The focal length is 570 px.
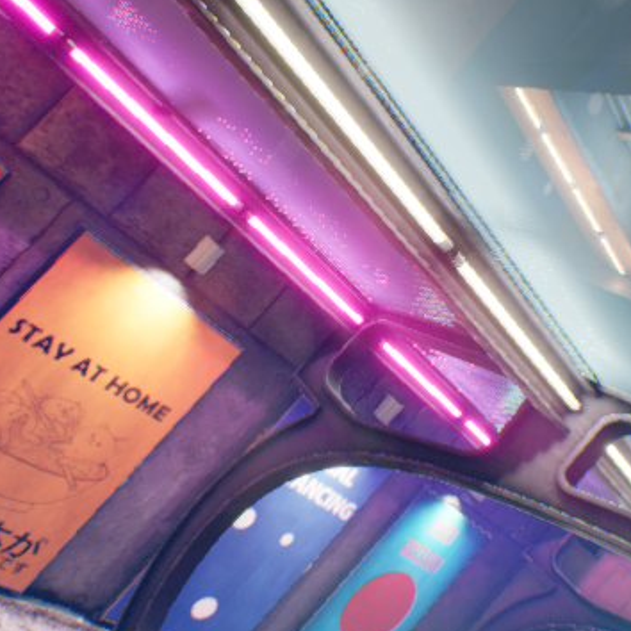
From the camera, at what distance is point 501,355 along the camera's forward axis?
4.25m

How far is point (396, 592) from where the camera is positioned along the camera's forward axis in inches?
454

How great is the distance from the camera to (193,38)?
20.7 ft

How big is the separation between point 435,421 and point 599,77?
769 cm

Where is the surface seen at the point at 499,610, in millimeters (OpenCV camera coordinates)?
(3641, 5726, 11583)

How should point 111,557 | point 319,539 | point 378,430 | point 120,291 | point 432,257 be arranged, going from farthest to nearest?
1. point 319,539
2. point 111,557
3. point 120,291
4. point 378,430
5. point 432,257

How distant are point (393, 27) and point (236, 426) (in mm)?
11248

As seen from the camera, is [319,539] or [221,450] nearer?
[221,450]

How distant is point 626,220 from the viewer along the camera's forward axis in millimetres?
17360

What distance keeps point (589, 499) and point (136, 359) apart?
536 cm

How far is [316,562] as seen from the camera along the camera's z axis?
34.4 feet

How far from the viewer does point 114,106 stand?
5.38m

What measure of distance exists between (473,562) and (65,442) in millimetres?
8994

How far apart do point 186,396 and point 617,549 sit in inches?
213

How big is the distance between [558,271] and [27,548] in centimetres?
2101

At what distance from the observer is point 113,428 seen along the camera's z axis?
7.67 metres

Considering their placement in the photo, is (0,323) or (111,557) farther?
(111,557)

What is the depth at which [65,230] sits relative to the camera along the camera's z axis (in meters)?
6.58

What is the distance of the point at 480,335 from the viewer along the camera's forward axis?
4179mm

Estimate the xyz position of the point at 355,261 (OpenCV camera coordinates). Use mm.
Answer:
(602, -832, 8351)

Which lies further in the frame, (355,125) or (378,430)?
(378,430)

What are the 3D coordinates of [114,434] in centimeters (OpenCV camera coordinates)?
(-261, 151, 772)

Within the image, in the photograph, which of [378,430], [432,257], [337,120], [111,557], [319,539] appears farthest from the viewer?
[319,539]
